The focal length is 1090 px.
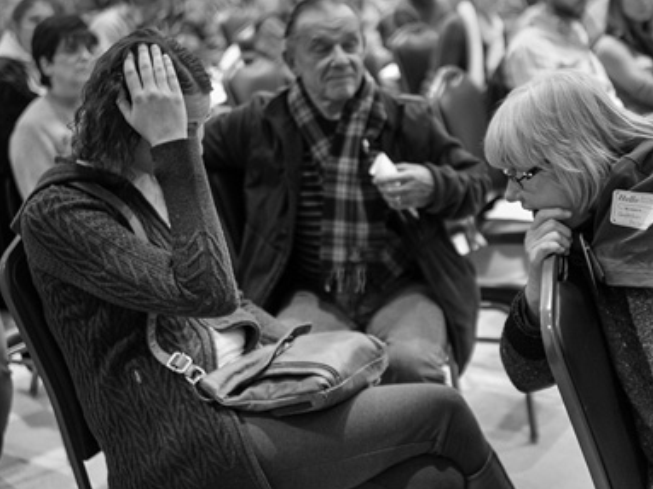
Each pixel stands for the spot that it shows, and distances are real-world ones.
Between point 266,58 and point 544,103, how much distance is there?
283cm

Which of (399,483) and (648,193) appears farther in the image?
(399,483)

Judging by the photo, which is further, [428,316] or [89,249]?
[428,316]

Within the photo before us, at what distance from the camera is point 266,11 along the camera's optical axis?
21.7 ft

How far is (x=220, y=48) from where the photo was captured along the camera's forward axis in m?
5.35

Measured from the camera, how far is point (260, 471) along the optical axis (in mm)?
1735

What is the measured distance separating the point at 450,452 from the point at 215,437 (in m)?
0.41

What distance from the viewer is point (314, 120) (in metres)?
2.46

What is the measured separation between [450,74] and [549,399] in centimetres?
108

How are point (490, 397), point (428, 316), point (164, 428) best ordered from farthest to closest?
point (490, 397) > point (428, 316) > point (164, 428)

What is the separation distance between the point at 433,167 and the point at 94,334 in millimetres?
929

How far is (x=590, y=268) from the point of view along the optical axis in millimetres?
1543

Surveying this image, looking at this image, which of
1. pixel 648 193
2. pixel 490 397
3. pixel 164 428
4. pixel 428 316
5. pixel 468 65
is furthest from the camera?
pixel 468 65

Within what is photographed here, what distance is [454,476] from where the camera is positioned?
1848 millimetres

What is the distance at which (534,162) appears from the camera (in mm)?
1572

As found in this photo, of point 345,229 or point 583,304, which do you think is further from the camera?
point 345,229

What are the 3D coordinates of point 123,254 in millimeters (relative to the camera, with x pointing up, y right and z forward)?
(-15, -305, 1675)

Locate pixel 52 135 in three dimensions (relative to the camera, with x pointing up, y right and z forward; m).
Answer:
(0.28, -0.70, 2.84)

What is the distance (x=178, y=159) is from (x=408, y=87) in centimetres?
343

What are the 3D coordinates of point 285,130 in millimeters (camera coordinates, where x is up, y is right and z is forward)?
(258, -91, 2465)

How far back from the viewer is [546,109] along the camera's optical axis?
1.56 metres

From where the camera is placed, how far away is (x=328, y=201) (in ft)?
8.04

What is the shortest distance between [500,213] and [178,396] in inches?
65.8
